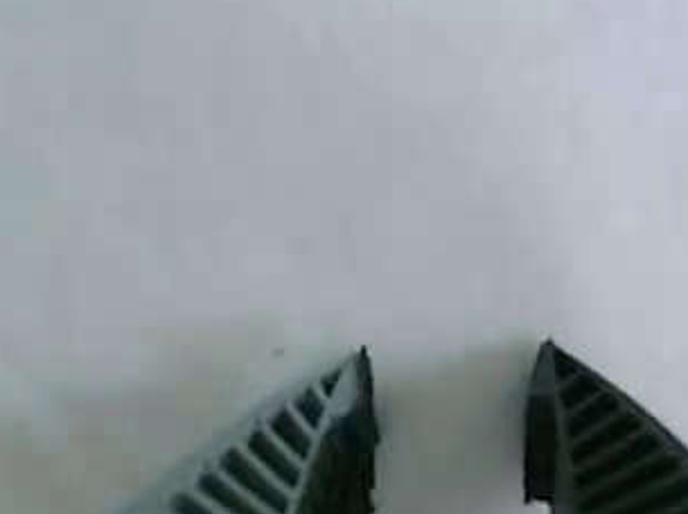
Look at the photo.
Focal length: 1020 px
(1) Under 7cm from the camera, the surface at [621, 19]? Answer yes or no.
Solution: No
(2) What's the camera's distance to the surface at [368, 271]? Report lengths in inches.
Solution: The camera is 5.6in from the surface at [368, 271].
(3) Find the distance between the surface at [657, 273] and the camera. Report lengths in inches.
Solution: Somewhere near 5.6in.
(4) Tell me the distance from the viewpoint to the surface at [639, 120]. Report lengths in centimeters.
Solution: It's about 13.9cm away.
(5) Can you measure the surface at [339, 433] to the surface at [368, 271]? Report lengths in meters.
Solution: About 0.031m, straight-line.
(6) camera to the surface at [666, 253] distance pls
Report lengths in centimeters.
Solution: That's 14.1cm.
